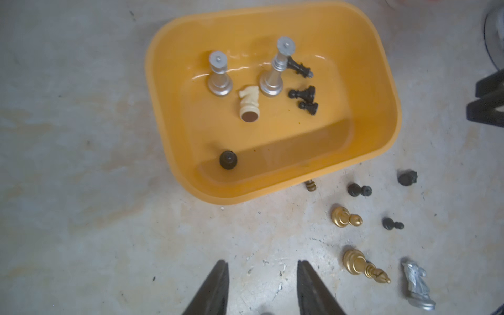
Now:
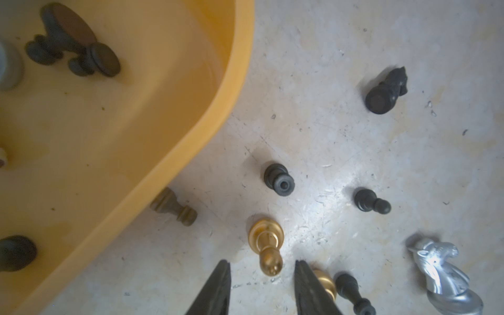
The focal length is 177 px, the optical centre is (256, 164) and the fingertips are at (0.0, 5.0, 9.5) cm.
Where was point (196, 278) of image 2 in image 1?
[296, 223]
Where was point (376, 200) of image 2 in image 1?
[396, 222]
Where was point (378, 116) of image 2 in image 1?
[402, 186]
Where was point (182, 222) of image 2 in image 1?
[307, 188]
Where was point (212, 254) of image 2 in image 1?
[309, 214]
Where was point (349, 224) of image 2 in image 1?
[377, 234]
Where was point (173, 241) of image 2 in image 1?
[295, 196]
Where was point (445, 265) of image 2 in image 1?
[419, 278]
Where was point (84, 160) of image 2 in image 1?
[280, 136]
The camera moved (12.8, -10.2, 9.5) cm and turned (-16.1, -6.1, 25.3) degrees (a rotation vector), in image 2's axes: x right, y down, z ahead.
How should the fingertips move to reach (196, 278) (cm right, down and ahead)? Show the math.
Match in image 1: (296, 223)
Lens distortion: small
With the camera's turn undone = (296, 223) rotated by (16.1, 6.1, -25.3) degrees = (325, 147)
Disparity in y = 147 - 278 = -131 px
Pixels from centre = 147 - 164 = -17 px
Depth = (focal length * move down - pixels from centre * move ahead) / disparity = (177 * (-10.2) - (-17) * 9.5) / (-131) = (-1805.4 - (-161.5)) / (-131) = -1643.9 / (-131) = 12.5 cm
Right of the camera ≈ -4.3 cm
Down from the camera ≈ 7.5 cm
From the fingertips = (right, down, depth) - fingertips = (-4.3, 7.5, 12.5) - (0.0, 5.0, 9.5) = (-4.3, 2.5, 3.0) cm
If I closed now, would that point be between the fingertips? no
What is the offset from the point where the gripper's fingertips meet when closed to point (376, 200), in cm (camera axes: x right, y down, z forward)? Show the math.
Match in image 1: (396, 222)
Lens distortion: small
With the camera's turn undone = (396, 222) rotated by (16.1, 6.1, -25.3) degrees = (430, 100)
Disparity in y = 100 - 200 = -100 px
Pixels from centre = 100 - 164 = -64 px
Depth = (focal length * move down - pixels from centre * move ahead) / disparity = (177 * (-10.2) - (-64) * 9.5) / (-100) = (-1805.4 - (-608)) / (-100) = -1197.4 / (-100) = 12.0 cm
Right of the camera = (x - centre x) * depth / focal length = (376 - 256) * 12.0 / 177 = 8.1 cm
Down from the camera = (y - centre y) * depth / focal length = (200 - 164) * 12.0 / 177 = 2.4 cm
From the fingertips = (right, down, depth) - fingertips = (8.1, 2.4, 12.0) - (0.0, 5.0, 9.5) = (8.1, -2.6, 2.5) cm
If I closed now, would that point be between the fingertips? no
